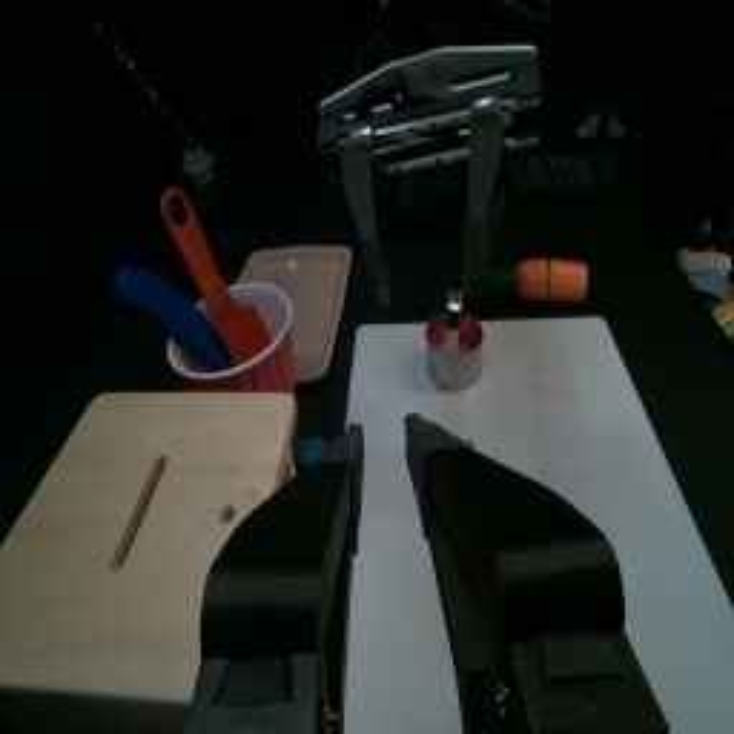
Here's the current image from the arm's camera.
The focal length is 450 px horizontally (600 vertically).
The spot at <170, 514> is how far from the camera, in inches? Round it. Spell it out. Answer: Nine inches
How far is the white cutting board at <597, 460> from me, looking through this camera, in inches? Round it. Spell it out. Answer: Fourteen inches
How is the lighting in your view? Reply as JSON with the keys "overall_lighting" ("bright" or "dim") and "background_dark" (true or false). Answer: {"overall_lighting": "dim", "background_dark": true}
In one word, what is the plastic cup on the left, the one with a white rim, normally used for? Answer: Drinking
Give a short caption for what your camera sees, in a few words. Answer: Robot gripper over a dim tabletop
